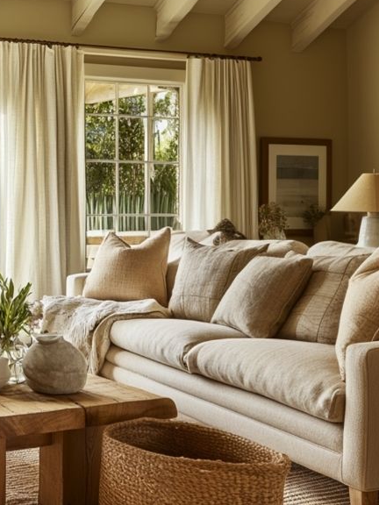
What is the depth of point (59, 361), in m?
3.04
